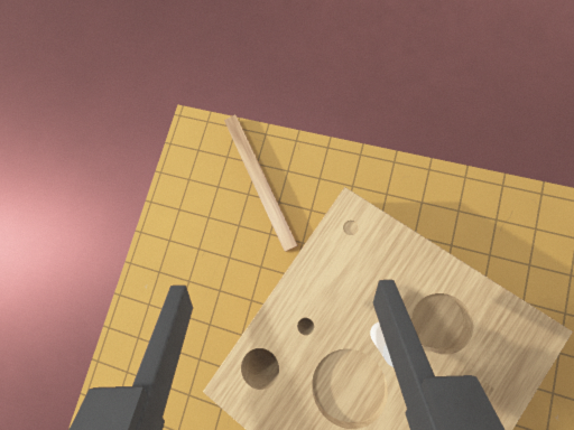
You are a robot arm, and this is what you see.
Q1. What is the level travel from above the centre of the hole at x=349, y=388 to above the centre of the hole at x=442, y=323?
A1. About 7.5cm.

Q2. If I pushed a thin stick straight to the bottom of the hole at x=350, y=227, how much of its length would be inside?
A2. About 0.3cm.

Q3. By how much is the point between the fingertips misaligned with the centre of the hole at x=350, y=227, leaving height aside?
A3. About 5.7cm.

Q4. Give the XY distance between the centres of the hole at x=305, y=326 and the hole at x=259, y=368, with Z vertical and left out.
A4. About 4.3cm.

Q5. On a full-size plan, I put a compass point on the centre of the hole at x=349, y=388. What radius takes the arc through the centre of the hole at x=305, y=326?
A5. About 4.8cm.

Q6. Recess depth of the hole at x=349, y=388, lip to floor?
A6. About 0.8cm.

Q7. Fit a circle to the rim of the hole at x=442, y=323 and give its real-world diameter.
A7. About 3.9cm.

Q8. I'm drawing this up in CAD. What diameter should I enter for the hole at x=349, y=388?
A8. About 4.9cm.

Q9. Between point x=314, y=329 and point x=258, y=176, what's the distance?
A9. About 14.5cm.

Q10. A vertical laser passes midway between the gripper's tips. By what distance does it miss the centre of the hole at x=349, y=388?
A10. About 7.7cm.

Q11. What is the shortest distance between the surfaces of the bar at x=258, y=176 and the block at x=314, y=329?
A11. About 0.9cm.

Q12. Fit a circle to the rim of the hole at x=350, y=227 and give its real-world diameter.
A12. About 1.1cm.

